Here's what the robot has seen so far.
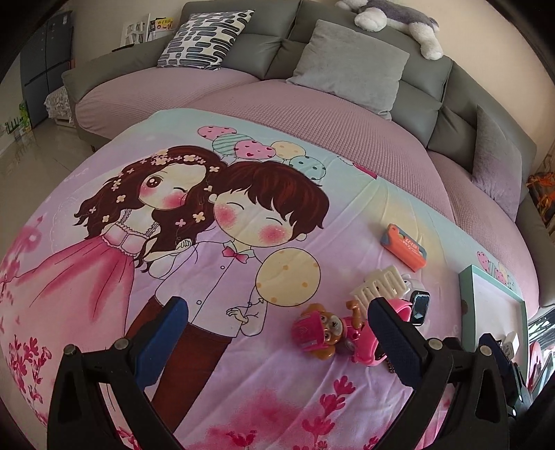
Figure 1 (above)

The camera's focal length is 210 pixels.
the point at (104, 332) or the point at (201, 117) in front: The point at (104, 332).
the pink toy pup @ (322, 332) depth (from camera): 14.4 cm.
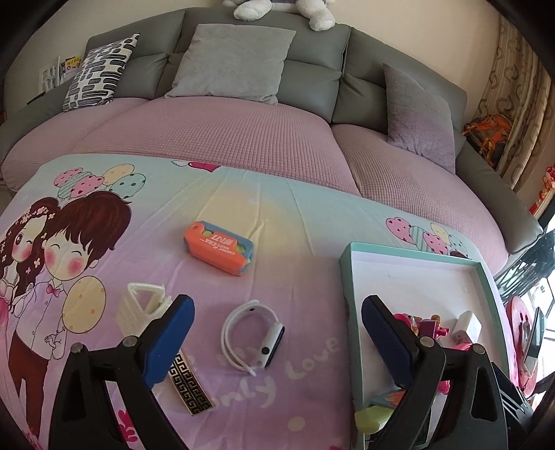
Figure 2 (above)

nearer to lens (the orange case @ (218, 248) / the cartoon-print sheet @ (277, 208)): The orange case.
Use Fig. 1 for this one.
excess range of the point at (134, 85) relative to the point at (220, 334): 35.9 cm.
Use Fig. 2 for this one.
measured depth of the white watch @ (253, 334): 16.9 cm.
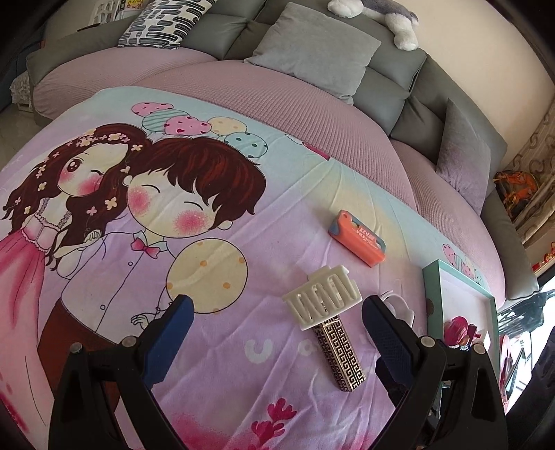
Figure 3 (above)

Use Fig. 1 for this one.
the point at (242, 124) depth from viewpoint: 35.6 cm.
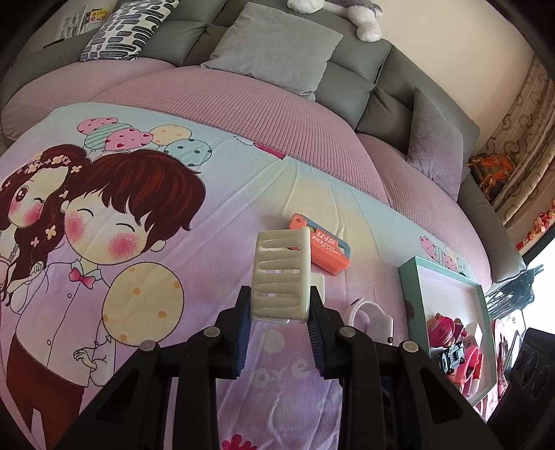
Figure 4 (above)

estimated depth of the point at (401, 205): 44.9 cm.
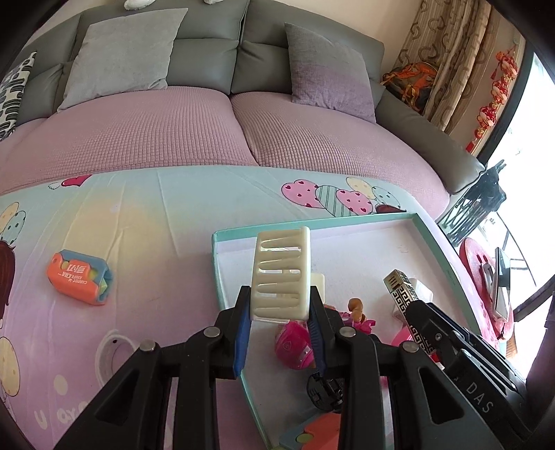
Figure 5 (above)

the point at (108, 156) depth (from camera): 24.1 cm.
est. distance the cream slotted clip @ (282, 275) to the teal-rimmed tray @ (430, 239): 26.8 cm.
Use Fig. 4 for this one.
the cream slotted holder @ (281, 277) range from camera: 10.4 cm.
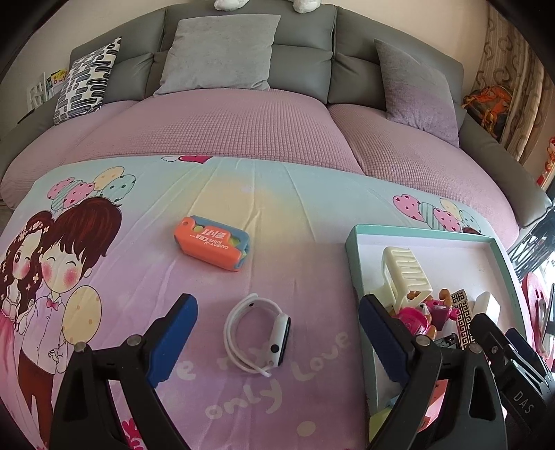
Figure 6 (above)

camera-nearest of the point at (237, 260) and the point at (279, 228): The point at (237, 260).
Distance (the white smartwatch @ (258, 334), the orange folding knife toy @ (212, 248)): 8.2 cm.
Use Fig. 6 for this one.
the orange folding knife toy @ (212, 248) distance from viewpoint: 17.7 cm.
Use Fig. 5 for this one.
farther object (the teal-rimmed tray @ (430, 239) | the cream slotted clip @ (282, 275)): The teal-rimmed tray.
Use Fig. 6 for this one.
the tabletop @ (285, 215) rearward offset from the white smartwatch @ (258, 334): 7.5 cm.
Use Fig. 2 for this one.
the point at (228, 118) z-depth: 45.7 cm.
